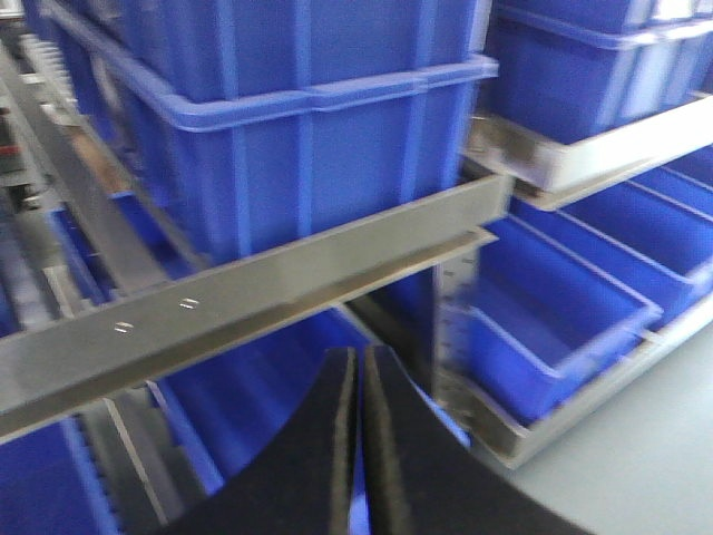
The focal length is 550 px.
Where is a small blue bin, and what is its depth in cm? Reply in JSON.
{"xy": [591, 247], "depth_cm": 131.4}
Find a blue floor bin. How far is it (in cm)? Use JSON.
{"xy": [548, 322], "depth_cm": 124.0}
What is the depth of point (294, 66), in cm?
48.3
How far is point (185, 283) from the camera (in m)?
0.51
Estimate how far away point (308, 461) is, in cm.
7.4
